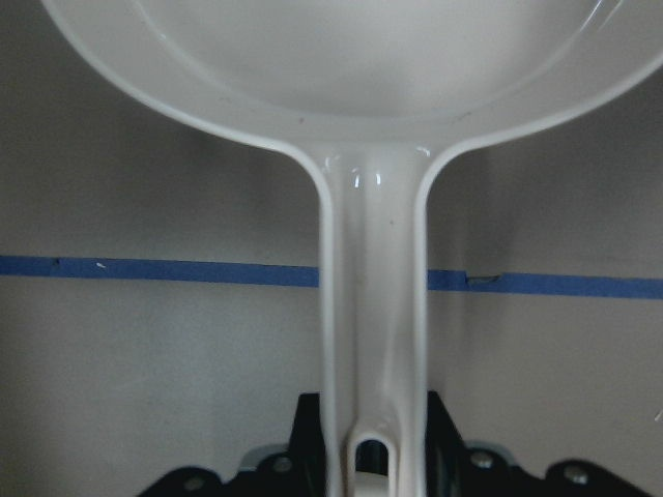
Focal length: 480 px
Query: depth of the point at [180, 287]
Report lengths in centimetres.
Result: 23 centimetres.
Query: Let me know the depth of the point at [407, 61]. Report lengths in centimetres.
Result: 20 centimetres.
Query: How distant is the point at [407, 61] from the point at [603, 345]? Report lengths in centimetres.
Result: 16 centimetres.
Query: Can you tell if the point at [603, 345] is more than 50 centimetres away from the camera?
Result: No.
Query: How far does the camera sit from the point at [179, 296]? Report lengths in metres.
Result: 0.23 metres.
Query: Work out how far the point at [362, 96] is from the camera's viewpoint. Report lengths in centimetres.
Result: 20 centimetres.
